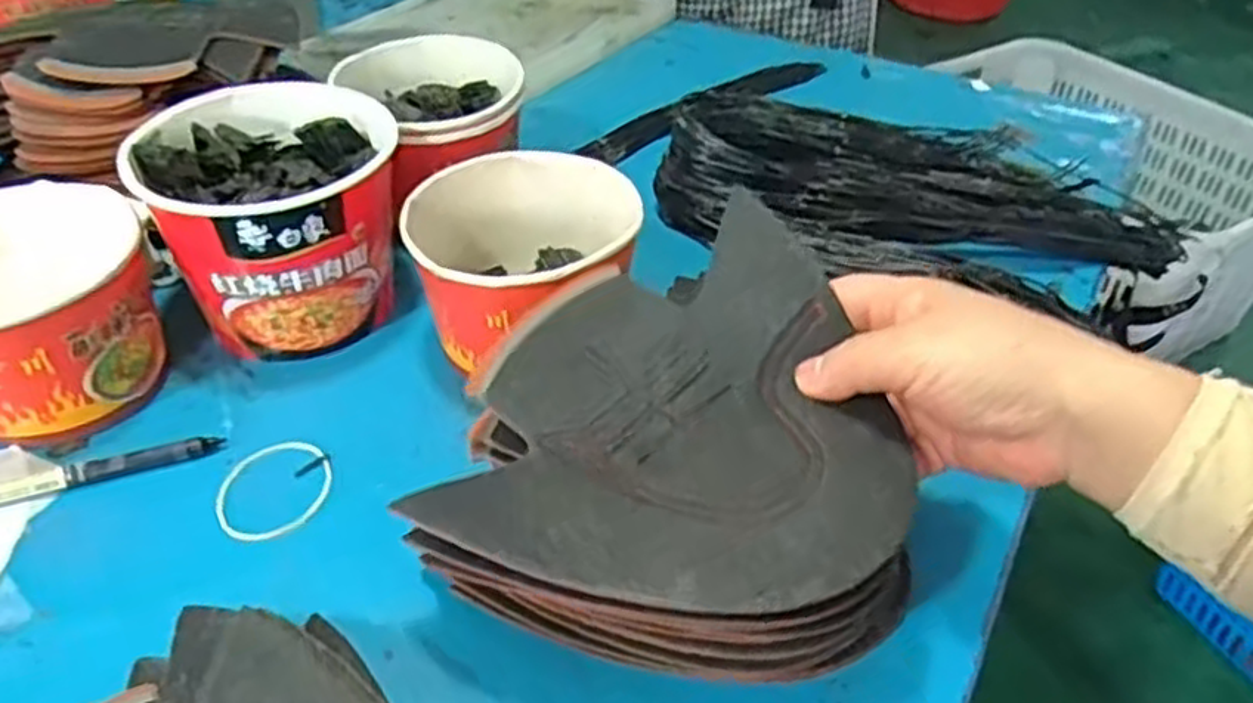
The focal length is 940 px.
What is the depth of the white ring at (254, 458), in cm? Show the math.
Edges: (216, 492), (331, 492)
Actual span ~ 5.3 cm
Apparent span = 331 - 216 = 115 px
Depth = focal length * actual span / apparent span = 940 * 5.3 / 115 = 43.3 cm
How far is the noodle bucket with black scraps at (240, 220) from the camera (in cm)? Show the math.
Edges: (116, 169), (393, 169)
Actual span ~ 15.1 cm
Apparent span = 393 - 116 = 277 px
Depth = focal length * actual span / apparent span = 940 * 15.1 / 277 = 51.2 cm
